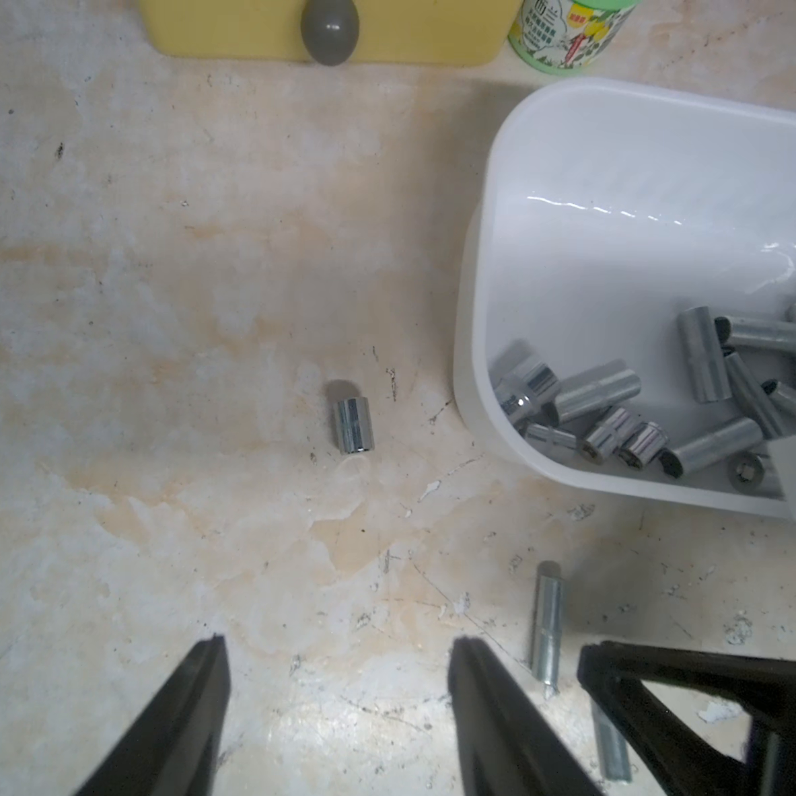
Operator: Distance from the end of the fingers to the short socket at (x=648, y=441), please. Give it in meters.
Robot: 0.206
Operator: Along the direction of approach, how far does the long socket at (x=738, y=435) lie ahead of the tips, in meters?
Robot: 0.139
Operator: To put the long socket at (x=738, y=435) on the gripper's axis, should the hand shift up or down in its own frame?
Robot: down
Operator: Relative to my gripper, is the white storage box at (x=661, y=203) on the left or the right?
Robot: right
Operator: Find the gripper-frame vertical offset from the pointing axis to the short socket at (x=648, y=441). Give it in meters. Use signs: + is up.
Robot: -0.032
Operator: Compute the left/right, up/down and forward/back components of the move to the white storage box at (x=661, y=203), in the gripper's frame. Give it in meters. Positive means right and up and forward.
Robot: 0.173, 0.069, 0.208
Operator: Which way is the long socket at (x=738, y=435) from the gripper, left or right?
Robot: right
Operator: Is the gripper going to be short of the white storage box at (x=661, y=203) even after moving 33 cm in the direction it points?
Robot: No.
